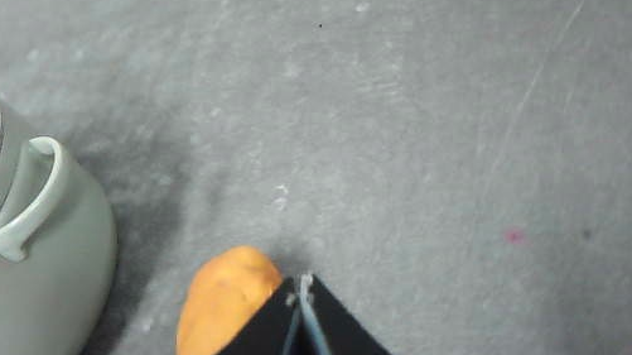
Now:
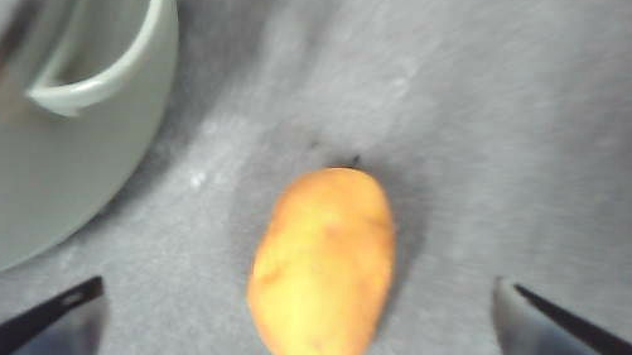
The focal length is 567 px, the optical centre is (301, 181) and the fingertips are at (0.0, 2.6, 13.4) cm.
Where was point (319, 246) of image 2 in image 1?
[214, 294]
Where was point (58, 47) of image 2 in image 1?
[1, 209]
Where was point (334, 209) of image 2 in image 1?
[223, 268]
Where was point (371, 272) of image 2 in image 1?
[256, 300]
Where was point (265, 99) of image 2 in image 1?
[189, 250]
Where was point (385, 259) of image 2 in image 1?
[266, 289]
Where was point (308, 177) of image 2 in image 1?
[209, 265]
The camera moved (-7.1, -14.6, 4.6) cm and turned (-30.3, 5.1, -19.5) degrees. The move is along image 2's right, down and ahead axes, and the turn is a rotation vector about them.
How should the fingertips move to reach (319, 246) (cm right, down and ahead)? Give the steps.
Same point in image 1: (214, 294)
Lens distortion: small
Without the rotation = (214, 294) rotated by (30.3, -5.1, 19.5) degrees = (174, -58)
Disparity in y = -58 - 246 = -304 px
Pixels from centre = -58 - 181 = -239 px
Depth = (focal length × move down - pixels from centre × move ahead) / disparity = (567 × (-14.6) - (-239) × 4.6) / (-304) = (-8278.2 - (-1099.4)) / (-304) = -7178.8 / (-304) = 23.6 cm
Right of the camera = (x - centre x) × depth / focal length = (319 - 301) × 23.6 / 567 = 0.7 cm
Down from the camera = (y - centre y) × depth / focal length = (246 - 181) × 23.6 / 567 = 2.7 cm
From the fingertips = (right, down, depth) - fingertips = (0.7, 2.7, 23.6) - (0.0, 2.6, 13.4) = (0.7, 0.1, 10.2) cm
Is that point where the fingertips would close? no
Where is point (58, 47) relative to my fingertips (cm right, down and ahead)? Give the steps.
Same point in image 1: (1, 209)
Lens distortion: small
Without the rotation = (1, 209) rotated by (30.3, -5.1, 19.5) degrees = (-63, -265)
Disparity in y = -265 - 47 = -312 px
Pixels from centre = -265 - 181 = -446 px
Depth = (focal length × move down - pixels from centre × move ahead) / disparity = (567 × (-14.6) - (-446) × 4.6) / (-312) = (-8278.2 - (-2051.6)) / (-312) = -6226.6 / (-312) = 20.0 cm
Right of the camera = (x - centre x) × depth / focal length = (58 - 301) × 20.0 / 567 = -8.6 cm
Down from the camera = (y - centre y) × depth / focal length = (47 - 181) × 20.0 / 567 = -4.7 cm
From the fingertips = (right, down, depth) - fingertips = (-8.6, -4.7, 20.0) - (0.0, 2.6, 13.4) = (-8.6, -7.3, 6.6) cm
Is that point where the fingertips would close? no
